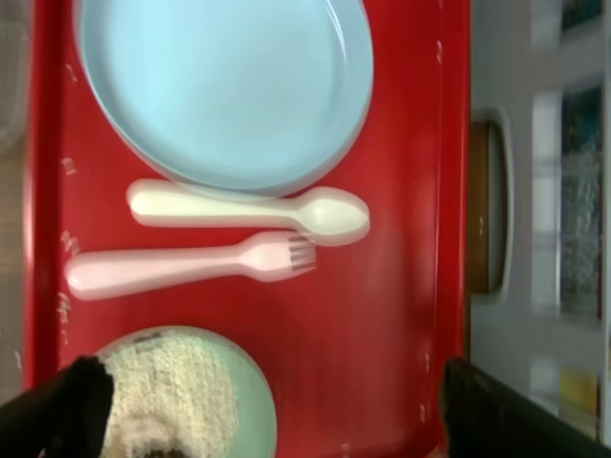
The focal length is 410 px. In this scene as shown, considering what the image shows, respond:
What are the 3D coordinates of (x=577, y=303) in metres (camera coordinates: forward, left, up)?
(0.285, -0.180, -0.049)

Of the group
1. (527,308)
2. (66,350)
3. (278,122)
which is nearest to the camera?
(66,350)

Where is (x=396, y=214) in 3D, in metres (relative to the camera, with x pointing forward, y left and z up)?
(0.319, -0.068, 0.011)

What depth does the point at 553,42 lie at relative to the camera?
0.290 metres

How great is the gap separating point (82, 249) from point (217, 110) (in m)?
0.118

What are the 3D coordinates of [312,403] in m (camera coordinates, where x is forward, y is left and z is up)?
(0.293, -0.005, -0.124)

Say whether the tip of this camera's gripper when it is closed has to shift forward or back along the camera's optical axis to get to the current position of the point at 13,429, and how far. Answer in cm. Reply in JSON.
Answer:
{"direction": "back", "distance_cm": 3.5}

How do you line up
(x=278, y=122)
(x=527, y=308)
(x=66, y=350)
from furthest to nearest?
1. (x=527, y=308)
2. (x=278, y=122)
3. (x=66, y=350)

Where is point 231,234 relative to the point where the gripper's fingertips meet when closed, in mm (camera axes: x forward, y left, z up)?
(172, 41, 30)

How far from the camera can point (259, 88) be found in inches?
10.67

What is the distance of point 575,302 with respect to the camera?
0.286 m

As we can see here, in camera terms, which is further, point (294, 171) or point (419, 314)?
point (419, 314)

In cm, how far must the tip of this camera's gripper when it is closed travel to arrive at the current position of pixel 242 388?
18.5

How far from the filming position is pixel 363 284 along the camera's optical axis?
0.309 metres

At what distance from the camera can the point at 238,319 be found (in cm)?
27.0

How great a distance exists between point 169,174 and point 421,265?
20.2 centimetres

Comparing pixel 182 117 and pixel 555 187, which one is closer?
pixel 182 117

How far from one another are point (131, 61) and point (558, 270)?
309 millimetres

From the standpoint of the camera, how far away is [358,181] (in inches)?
12.03

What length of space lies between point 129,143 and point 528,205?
0.899 ft

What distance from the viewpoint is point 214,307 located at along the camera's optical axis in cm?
26.3

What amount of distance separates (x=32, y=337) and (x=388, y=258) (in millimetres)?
237

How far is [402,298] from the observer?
32.3cm

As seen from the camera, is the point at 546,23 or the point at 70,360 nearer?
the point at 70,360

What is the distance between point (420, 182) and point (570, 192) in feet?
0.319

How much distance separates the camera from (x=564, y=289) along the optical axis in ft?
0.956

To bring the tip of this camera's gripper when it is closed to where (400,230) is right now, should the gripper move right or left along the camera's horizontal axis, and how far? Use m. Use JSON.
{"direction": "right", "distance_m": 0.079}
